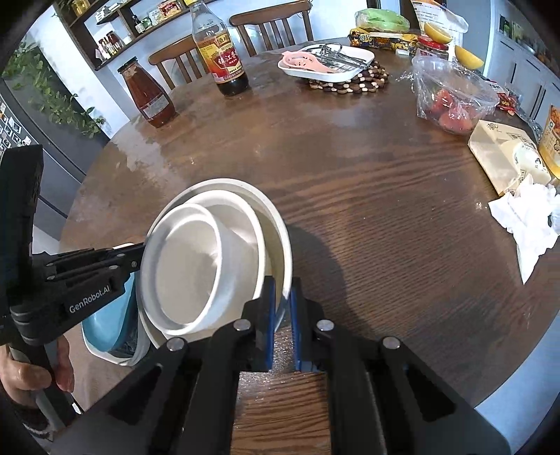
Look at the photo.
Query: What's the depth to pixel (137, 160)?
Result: Roughly 356 mm
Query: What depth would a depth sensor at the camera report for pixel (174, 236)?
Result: Roughly 151 mm
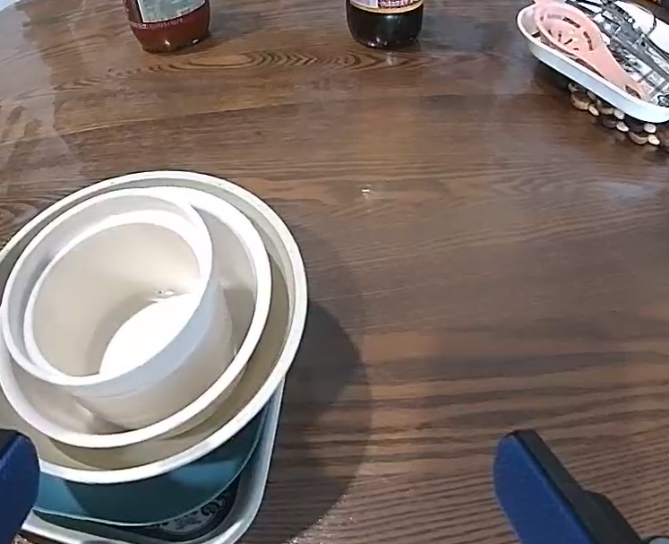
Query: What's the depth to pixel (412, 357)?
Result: Roughly 258 mm
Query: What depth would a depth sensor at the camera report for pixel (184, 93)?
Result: Roughly 394 mm
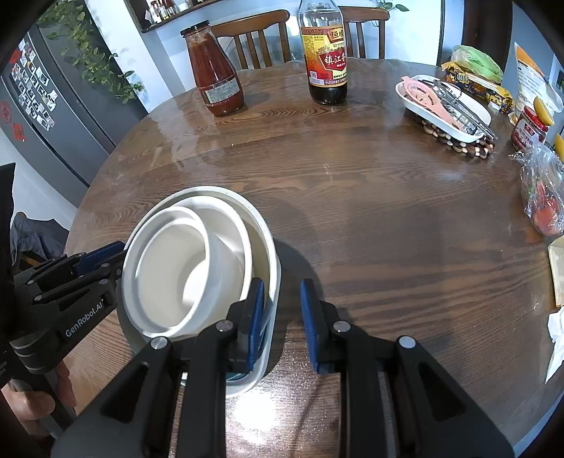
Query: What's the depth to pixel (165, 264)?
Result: Roughly 148 mm
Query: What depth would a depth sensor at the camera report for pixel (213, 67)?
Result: Roughly 261 mm
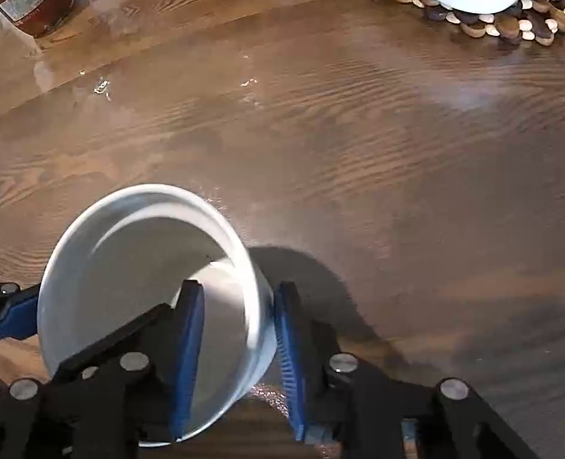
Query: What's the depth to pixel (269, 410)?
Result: Roughly 145 mm
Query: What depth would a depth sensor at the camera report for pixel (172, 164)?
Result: Roughly 192 mm
